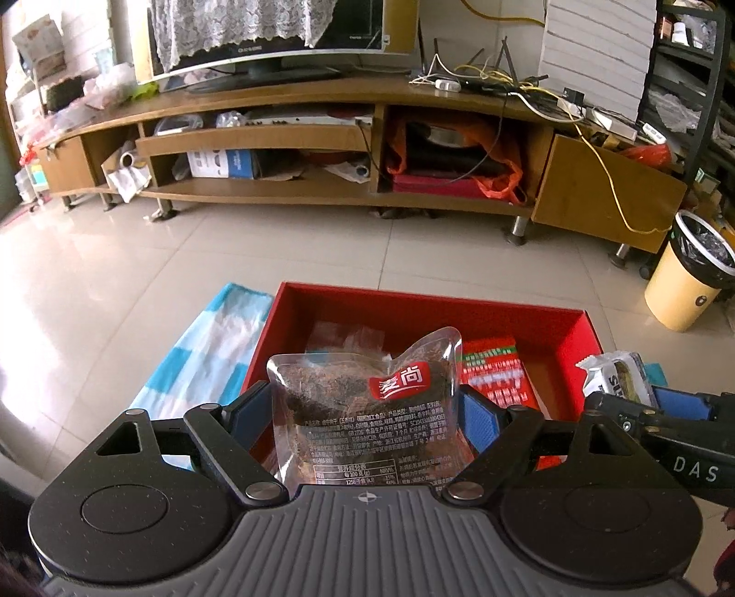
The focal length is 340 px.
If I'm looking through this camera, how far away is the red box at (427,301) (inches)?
The camera is 11.3 inches from the red box at (427,301).
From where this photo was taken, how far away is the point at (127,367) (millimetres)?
603 millimetres or so.
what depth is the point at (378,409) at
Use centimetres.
The point at (378,409) sits about 12.7 centimetres away.
